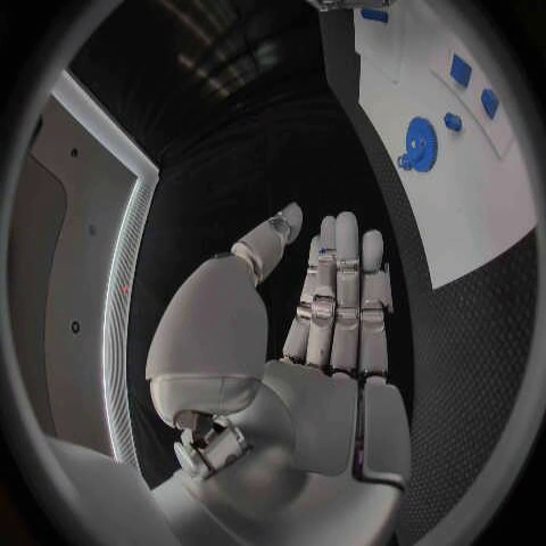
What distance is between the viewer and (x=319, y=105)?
823 mm

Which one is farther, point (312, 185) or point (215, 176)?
point (215, 176)

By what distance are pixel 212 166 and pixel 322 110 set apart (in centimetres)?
85.9

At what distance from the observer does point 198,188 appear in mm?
1014

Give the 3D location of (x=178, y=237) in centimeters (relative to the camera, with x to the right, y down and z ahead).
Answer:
(-70.4, -21.0, 97.7)

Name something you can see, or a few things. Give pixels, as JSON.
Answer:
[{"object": "white board", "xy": [478, 217]}, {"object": "gear", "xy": [418, 143]}]

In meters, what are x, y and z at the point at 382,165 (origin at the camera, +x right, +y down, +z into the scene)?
(0.232, -0.188, 0.258)

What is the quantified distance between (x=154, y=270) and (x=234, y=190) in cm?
83.0

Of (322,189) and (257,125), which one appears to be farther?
(257,125)

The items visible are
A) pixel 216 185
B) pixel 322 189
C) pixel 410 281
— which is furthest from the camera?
pixel 216 185

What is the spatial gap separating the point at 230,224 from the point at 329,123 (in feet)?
2.607

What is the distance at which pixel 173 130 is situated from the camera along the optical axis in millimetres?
1122

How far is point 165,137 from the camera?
1160 millimetres

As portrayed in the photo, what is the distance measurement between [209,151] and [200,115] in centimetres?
39.8

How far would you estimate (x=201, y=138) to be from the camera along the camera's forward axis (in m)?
1.191

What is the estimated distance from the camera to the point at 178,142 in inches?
48.88

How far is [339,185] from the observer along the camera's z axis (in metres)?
0.652

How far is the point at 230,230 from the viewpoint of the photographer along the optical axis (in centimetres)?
81.8
